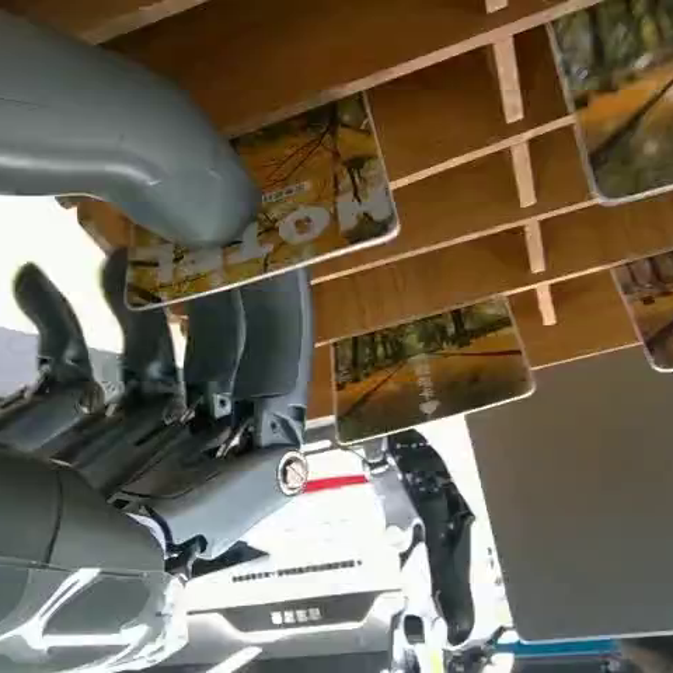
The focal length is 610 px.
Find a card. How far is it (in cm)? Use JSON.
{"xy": [426, 370], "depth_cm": 17.4}
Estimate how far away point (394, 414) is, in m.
0.172
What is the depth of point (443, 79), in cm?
14.4
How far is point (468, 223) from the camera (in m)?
0.157
